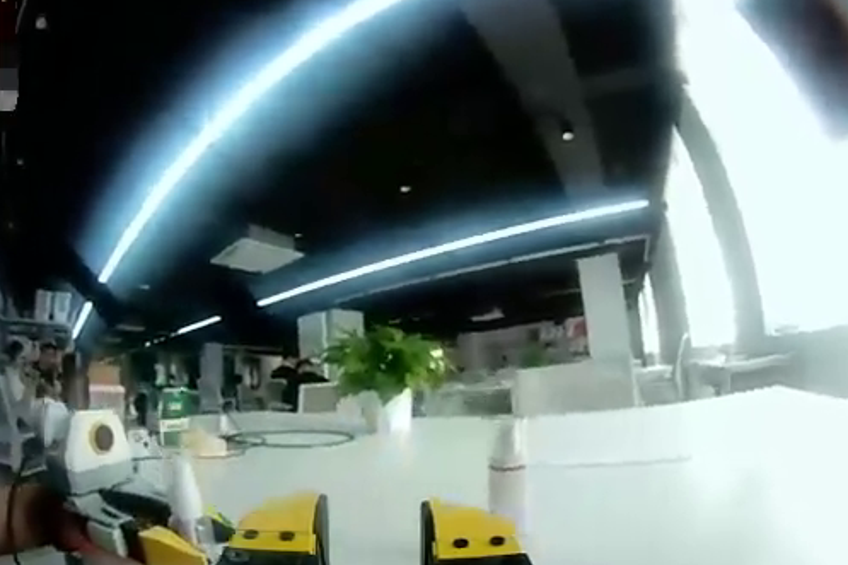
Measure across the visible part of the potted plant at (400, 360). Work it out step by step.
True span ≈ 24.8 cm
Endpoints: (359, 395), (426, 340)
Span in pixels = √((426 − 359)² + (395 − 340)²) = 87 px
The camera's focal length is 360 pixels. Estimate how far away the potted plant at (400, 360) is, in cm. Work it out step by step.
Depth = focal length × true span / span in pixels = 360 × 24.8 / 87 = 102.6 cm
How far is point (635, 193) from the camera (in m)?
3.24
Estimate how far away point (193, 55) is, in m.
1.56
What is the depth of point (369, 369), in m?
0.99
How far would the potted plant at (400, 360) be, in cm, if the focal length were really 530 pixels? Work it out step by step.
Depth = focal length × true span / span in pixels = 530 × 24.8 / 87 = 151.1 cm
